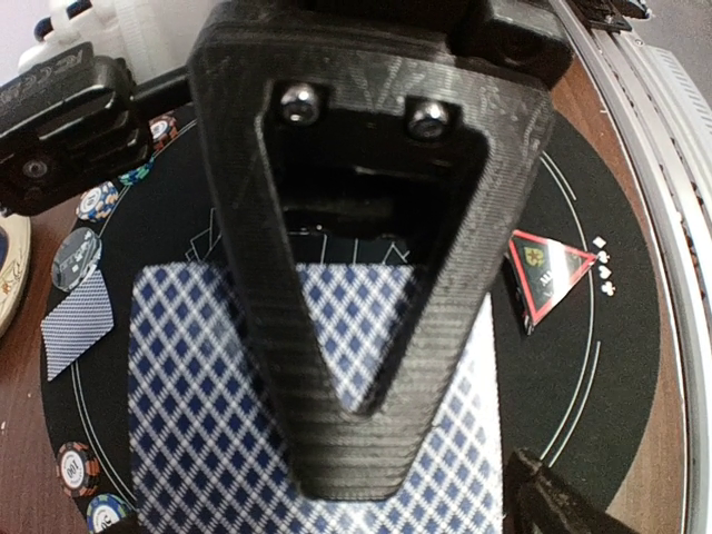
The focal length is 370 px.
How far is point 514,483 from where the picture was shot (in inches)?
3.12

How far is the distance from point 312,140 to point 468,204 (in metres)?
0.029

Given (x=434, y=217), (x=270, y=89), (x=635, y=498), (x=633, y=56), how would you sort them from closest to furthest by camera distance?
(x=270, y=89) → (x=434, y=217) → (x=635, y=498) → (x=633, y=56)

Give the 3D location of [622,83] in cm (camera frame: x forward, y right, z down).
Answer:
(27.9, 25.6, -19.4)

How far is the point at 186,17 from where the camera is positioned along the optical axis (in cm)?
6.9

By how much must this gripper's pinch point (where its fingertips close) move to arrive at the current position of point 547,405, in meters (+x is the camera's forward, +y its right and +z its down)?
(0.084, 0.096, 0.015)

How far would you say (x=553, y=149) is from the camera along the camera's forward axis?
0.246 meters

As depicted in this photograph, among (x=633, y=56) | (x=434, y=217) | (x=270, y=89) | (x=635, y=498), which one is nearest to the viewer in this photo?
(x=270, y=89)

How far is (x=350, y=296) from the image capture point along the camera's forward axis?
0.208 feet

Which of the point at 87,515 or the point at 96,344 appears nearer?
the point at 87,515

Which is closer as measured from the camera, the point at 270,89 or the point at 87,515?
the point at 270,89

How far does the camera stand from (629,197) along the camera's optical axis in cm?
22.4

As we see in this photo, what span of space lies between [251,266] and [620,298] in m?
0.222

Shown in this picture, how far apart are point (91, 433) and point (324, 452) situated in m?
0.254

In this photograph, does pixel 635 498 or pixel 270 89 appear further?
pixel 635 498

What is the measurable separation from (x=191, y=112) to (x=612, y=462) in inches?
17.36

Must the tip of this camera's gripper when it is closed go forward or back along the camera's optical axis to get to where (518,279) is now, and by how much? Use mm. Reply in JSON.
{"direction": "forward", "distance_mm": 106}

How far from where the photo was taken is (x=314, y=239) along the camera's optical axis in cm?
23.8

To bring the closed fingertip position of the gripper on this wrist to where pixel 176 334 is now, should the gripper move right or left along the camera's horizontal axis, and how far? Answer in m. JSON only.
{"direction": "left", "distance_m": 0.032}

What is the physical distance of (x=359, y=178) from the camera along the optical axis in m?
0.085

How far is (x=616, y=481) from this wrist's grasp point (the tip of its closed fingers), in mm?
158

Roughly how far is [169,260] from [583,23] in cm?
50.2

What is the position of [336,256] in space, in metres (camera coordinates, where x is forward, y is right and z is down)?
(0.231, -0.018, -0.014)

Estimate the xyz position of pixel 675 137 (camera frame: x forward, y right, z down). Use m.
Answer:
(0.241, 0.279, -0.127)

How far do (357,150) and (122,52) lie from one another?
6.9 cm

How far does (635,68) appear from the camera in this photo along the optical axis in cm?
28.5

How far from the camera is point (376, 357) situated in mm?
60
